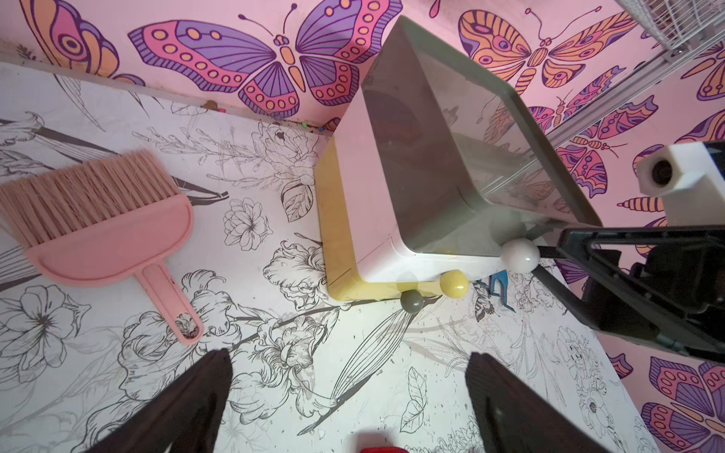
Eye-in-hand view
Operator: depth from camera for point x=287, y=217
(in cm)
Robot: About 33.3 centimeters from the camera.
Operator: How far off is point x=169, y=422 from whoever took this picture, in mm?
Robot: About 62 millimeters.
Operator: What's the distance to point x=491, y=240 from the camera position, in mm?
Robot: Close to 215 millimeters.
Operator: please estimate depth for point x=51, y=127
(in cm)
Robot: Point x=51, y=127 sits about 25.1 centimeters away.
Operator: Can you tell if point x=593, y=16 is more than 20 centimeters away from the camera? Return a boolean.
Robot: True
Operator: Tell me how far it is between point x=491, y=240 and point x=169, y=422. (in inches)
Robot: About 8.9 inches apart.
